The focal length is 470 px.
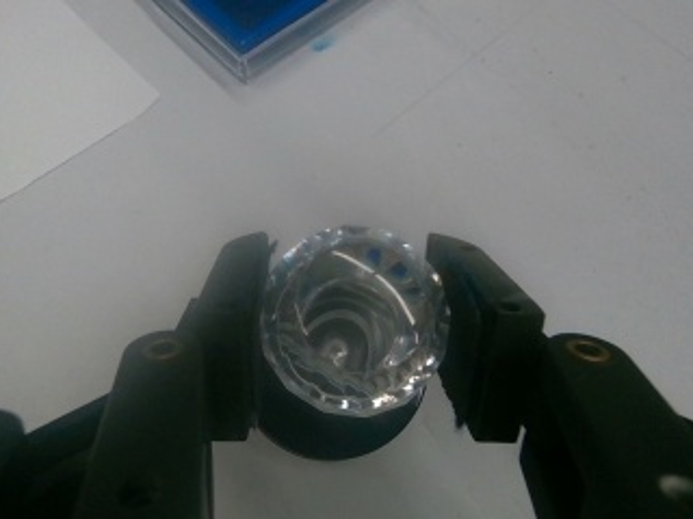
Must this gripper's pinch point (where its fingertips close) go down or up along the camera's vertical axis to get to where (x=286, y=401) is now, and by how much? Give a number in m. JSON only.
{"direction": "down", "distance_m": 0.023}

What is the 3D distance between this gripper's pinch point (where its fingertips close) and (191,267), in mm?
65

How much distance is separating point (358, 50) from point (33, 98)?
0.422 ft

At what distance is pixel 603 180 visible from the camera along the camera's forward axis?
0.19 meters

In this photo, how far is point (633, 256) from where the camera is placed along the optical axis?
0.18 meters

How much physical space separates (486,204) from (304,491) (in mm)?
116

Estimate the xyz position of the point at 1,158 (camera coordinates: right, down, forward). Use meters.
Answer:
(-0.123, -0.036, 0.157)

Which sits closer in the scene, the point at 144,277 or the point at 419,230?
the point at 144,277

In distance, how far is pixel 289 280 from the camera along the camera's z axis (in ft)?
0.29

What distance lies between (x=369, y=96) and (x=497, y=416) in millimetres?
141

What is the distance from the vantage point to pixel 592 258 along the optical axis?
6.93 inches

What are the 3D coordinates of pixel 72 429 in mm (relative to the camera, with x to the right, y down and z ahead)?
(-38, 24, 63)

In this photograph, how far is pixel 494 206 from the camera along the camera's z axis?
0.584 ft

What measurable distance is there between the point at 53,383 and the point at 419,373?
4.43 inches

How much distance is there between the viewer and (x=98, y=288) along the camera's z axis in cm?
14.6

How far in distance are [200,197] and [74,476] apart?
11.7 centimetres

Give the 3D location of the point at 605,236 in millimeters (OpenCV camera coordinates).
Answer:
(94, -8, 180)

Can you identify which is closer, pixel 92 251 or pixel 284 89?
pixel 92 251

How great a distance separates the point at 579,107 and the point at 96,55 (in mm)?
197

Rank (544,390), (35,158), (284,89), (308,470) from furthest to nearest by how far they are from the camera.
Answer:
(284,89) → (35,158) → (308,470) → (544,390)

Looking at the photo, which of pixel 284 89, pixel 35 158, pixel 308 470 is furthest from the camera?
pixel 284 89

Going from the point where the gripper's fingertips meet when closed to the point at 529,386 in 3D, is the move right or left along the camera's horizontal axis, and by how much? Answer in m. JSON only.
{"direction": "right", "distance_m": 0.030}

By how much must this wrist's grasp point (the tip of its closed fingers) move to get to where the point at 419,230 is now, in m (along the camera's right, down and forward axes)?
(0.026, -0.017, 0.057)

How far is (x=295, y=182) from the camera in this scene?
0.17 metres

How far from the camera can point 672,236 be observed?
0.18 metres

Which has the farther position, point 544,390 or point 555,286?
point 555,286

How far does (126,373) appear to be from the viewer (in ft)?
0.21
